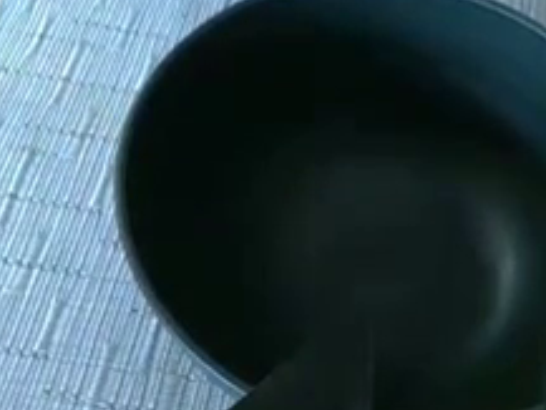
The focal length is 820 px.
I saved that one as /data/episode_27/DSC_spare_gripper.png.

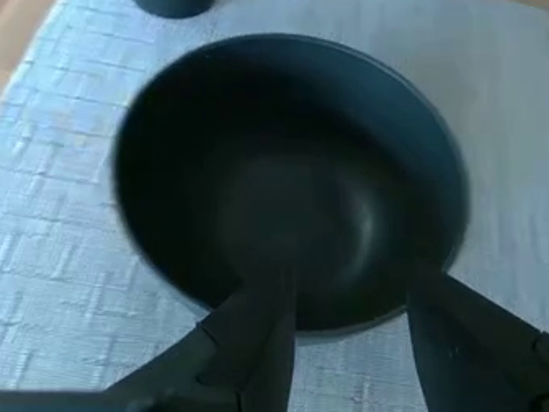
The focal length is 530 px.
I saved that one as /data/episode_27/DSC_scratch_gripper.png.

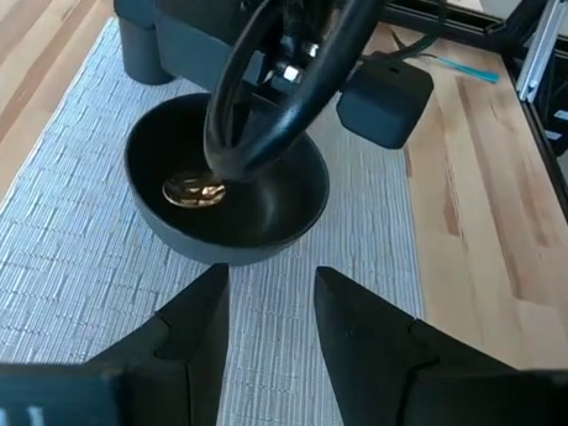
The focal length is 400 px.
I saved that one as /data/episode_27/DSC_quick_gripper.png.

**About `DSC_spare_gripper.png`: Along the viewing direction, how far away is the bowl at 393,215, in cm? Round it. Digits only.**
29

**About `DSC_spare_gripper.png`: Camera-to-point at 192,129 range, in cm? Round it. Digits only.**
26

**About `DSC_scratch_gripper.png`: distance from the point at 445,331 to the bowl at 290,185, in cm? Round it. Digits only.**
21

